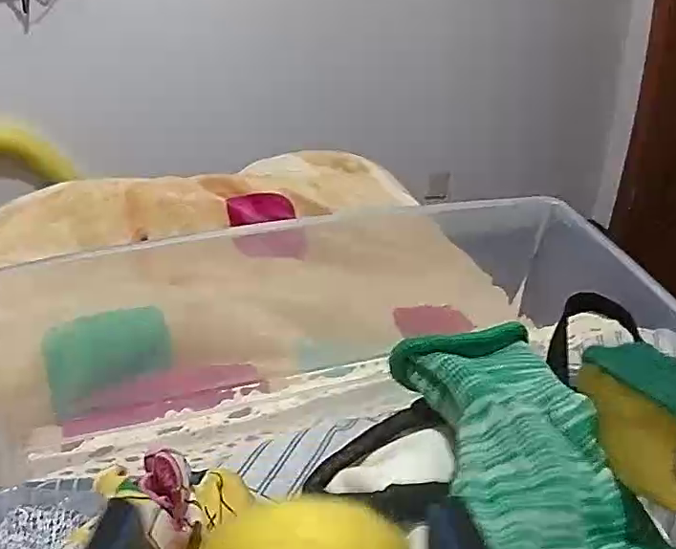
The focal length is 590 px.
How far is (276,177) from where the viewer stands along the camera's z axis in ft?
2.518

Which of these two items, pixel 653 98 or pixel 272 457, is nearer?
pixel 272 457

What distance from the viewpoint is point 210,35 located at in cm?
134.6

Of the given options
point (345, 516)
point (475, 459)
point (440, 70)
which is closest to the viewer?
point (345, 516)

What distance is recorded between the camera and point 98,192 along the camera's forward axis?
646 millimetres

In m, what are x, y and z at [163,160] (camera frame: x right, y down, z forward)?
(-0.437, -0.301, 1.442)

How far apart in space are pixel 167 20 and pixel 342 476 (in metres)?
1.357

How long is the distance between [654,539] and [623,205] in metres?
2.308

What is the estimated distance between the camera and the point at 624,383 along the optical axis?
15.6 cm

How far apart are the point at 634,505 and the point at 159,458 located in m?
0.133

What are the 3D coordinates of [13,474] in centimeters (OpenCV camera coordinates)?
(-11.8, 7.0, 18.2)

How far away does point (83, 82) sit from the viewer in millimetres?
1255

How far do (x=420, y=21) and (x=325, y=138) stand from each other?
44.5cm

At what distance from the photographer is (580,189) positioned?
2.211m

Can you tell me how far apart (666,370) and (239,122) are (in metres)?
1.441

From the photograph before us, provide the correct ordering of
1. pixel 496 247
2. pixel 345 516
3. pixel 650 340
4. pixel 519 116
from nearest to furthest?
pixel 345 516
pixel 650 340
pixel 496 247
pixel 519 116

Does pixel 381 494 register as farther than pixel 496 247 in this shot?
No

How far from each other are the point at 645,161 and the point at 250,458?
223.3cm

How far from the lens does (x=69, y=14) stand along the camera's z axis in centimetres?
116.3

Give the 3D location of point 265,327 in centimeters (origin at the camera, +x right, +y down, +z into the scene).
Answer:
(-2.8, 2.0, 22.6)

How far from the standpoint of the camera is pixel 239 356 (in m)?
0.227

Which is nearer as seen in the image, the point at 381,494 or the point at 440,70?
the point at 381,494

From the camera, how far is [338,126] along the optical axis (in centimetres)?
162.8
